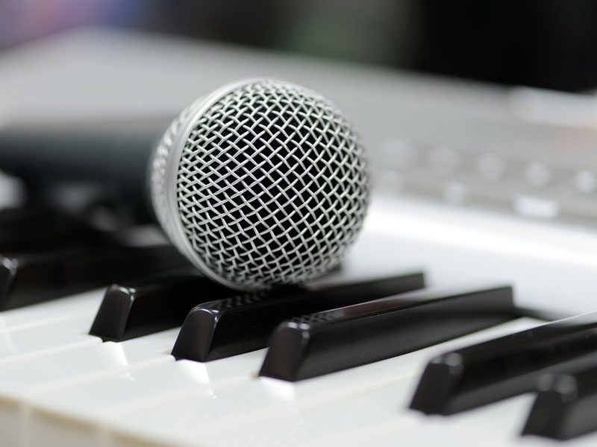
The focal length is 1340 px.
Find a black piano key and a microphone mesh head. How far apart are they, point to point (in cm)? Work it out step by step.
Black piano key: pixel (380, 329), depth ≈ 30.6 cm
Microphone mesh head: pixel (260, 184), depth ≈ 30.6 cm
Difference across the image ≈ 4.3 cm
Depth difference = 30.6 − 30.6 = 0.0 cm
Distance = √(difference across the image² + depth difference²) = √(4.3² + 0.0²) = 4.3 cm
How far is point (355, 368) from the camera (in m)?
0.299
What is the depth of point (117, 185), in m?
0.402
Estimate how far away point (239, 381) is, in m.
0.290
